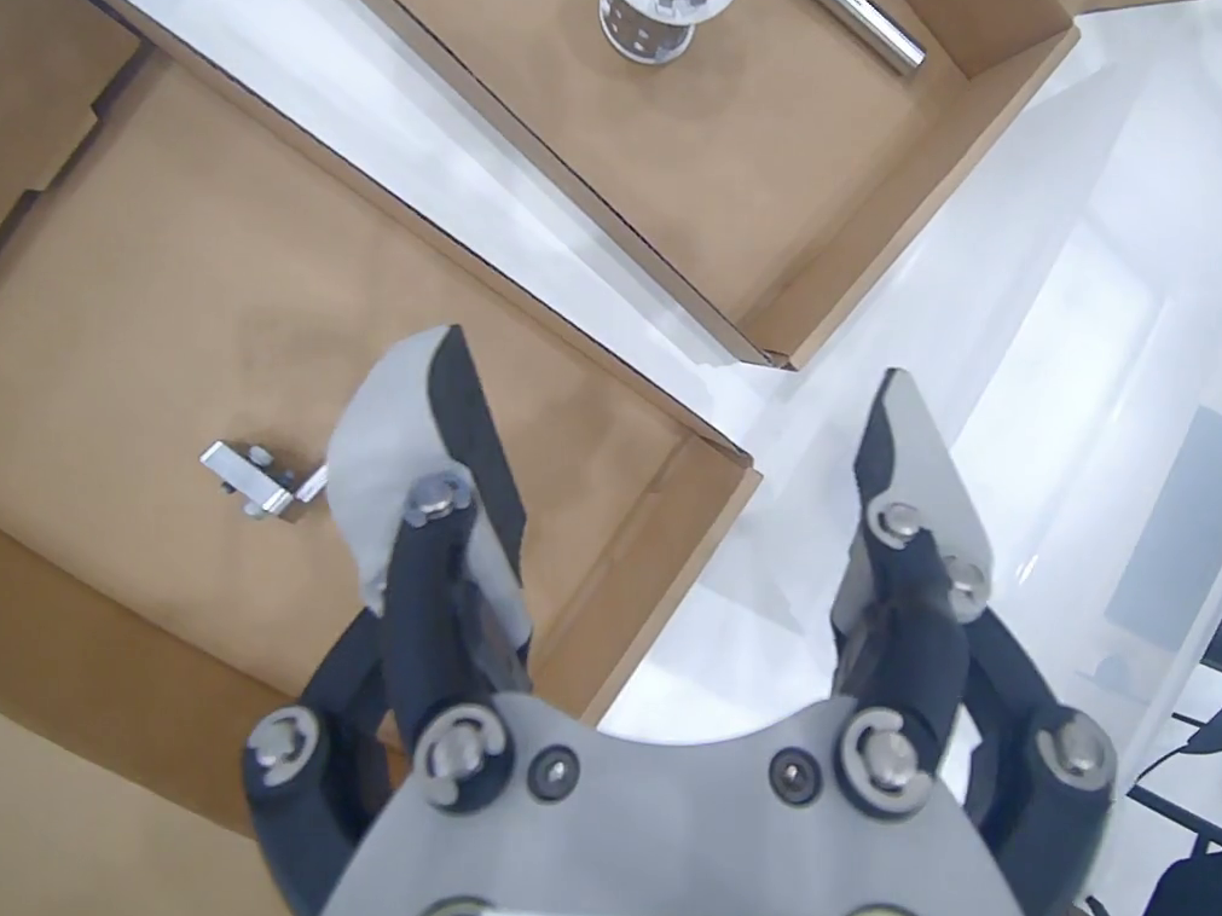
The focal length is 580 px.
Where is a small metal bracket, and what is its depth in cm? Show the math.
Pixel: (273, 494)
Endpoints: (249, 516), (268, 451)
Size in the image = √((268 - 249)² + (516 - 451)²) = 68 px
Actual size ≈ 2.7 cm
Distance from the camera = focal length · actual size / size in the image = 580 · 2.7 / 68 = 23.0 cm
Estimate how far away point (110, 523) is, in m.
0.225
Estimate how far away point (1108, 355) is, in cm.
35.1
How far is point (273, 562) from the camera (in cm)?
24.2
